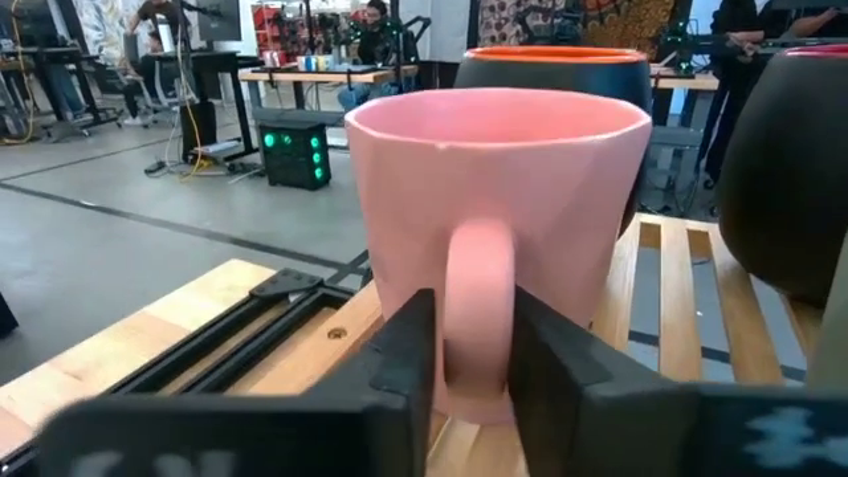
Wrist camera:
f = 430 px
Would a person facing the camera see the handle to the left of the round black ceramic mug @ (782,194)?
no
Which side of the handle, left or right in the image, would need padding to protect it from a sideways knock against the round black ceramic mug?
right
